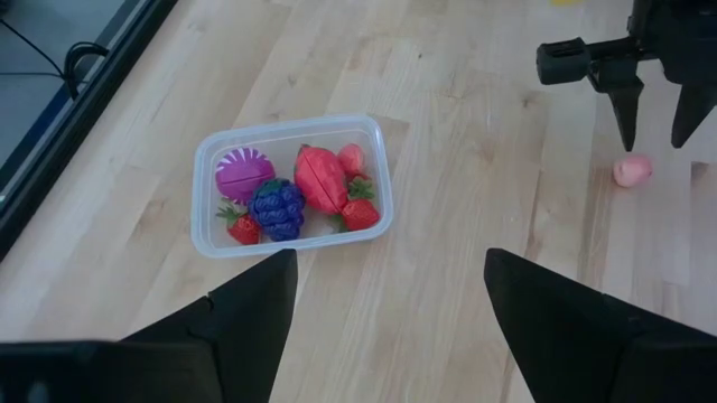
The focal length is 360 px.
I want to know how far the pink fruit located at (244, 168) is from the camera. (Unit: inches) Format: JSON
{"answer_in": 13.1}

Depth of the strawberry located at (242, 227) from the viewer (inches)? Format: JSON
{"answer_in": 12.9}

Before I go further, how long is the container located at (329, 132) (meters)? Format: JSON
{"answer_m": 0.173}

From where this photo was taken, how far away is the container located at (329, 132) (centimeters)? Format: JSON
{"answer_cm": 35.0}

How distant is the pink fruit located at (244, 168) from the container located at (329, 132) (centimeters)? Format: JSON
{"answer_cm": 8.7}

